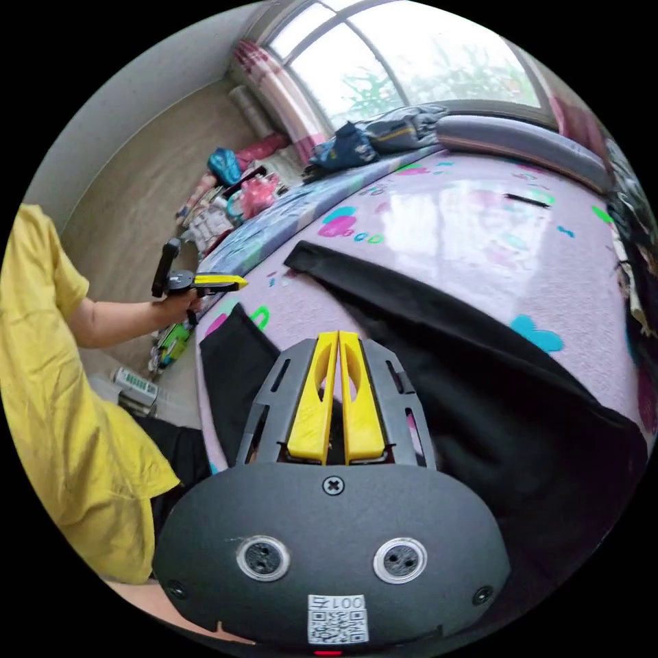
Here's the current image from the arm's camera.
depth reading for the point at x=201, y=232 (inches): 54
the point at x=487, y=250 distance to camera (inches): 11
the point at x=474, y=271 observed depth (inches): 11
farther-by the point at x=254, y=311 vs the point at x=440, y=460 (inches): 14
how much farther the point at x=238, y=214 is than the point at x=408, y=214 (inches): 38
